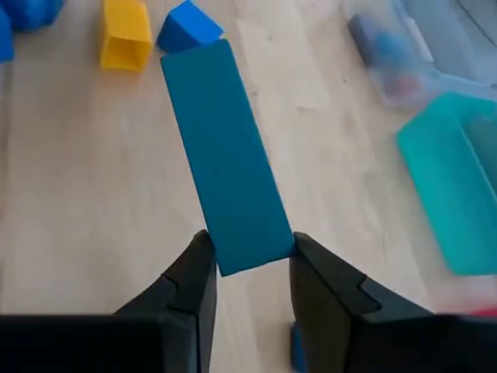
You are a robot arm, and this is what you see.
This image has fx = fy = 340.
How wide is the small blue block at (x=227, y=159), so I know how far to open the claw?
Edge to edge, the small blue block at (x=227, y=159) spans 23 mm.
